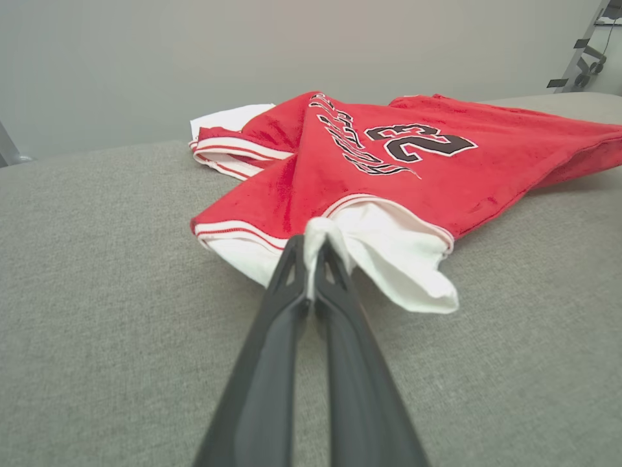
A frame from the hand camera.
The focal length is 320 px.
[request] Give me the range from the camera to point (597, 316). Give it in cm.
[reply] 20.1 cm
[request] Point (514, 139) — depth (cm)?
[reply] 31.2 cm
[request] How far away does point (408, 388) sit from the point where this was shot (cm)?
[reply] 16.6 cm
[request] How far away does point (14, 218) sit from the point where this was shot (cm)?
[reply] 23.9 cm
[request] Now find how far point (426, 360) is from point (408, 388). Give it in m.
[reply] 0.019 m
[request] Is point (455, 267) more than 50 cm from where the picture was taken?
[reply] no
